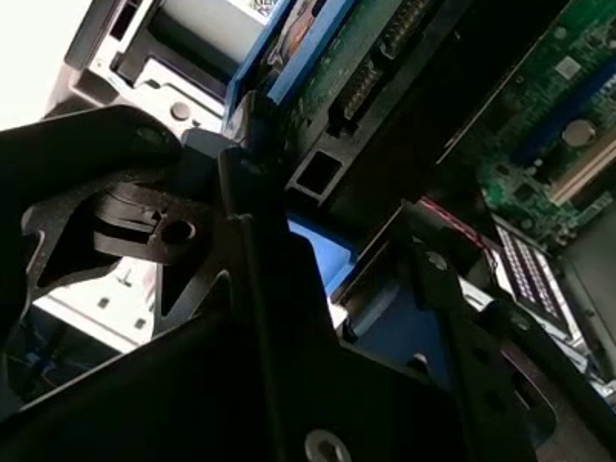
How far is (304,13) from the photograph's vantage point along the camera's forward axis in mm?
176

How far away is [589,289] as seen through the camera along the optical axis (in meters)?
0.437

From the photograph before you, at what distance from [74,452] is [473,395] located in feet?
0.185

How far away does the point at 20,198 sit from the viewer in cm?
8.0

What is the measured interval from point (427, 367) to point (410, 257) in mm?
29

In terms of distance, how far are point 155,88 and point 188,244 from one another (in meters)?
0.172

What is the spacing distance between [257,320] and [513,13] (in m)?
0.076

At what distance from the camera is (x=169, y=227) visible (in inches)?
4.52

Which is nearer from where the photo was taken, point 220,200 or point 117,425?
point 117,425

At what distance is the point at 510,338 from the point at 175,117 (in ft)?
0.642

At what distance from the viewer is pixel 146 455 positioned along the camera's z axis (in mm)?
64

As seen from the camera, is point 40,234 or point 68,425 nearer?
point 68,425

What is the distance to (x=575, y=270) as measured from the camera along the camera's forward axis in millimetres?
458

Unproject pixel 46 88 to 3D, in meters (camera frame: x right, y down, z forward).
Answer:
(-0.203, -0.111, 0.453)

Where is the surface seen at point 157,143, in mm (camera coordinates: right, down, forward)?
(-27, -16, 107)

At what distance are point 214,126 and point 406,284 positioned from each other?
174 millimetres

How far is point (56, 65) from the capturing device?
0.442 metres

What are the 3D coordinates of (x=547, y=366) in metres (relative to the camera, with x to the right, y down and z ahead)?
(0.044, 0.025, 0.118)

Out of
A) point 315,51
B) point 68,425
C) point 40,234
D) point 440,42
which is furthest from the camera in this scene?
point 315,51

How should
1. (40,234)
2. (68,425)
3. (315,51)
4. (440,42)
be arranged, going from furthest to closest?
1. (315,51)
2. (440,42)
3. (40,234)
4. (68,425)

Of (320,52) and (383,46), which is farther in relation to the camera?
(320,52)

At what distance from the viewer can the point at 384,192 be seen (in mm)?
133

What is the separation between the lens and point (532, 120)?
1.400 feet
